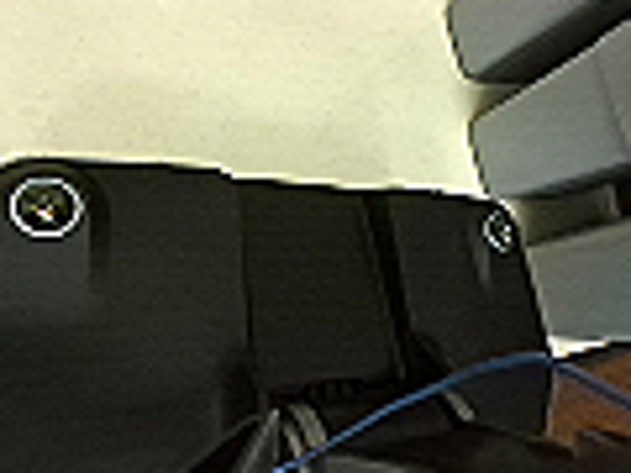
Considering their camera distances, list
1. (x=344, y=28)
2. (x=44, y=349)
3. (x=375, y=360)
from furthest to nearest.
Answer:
(x=344, y=28)
(x=375, y=360)
(x=44, y=349)

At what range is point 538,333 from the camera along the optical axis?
650 mm

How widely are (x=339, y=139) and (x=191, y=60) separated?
1.001 feet

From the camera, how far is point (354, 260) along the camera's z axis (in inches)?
23.50

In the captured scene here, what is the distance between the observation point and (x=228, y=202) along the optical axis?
0.51 m

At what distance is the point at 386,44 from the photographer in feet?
3.50

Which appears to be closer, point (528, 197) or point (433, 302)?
point (433, 302)

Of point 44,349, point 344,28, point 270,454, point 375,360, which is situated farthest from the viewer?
point 344,28

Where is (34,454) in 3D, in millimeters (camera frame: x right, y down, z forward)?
(-224, 175, 401)

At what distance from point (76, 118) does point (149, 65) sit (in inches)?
6.05

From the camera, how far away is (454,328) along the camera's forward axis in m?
0.58

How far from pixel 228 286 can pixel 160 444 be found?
5.93 inches

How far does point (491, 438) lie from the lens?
1.130ft

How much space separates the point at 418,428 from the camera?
16.14 inches

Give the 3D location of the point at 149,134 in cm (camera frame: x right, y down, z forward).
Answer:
(-26.7, -16.6, 79.4)

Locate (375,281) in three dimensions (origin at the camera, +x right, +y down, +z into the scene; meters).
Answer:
(0.076, 0.056, 0.594)

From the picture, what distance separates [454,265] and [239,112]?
0.49 m

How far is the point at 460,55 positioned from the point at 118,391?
1065 millimetres

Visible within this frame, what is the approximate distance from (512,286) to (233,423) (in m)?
0.42

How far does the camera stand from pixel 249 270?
0.53 meters

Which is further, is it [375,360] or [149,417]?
[375,360]

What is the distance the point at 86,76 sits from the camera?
77.2 centimetres
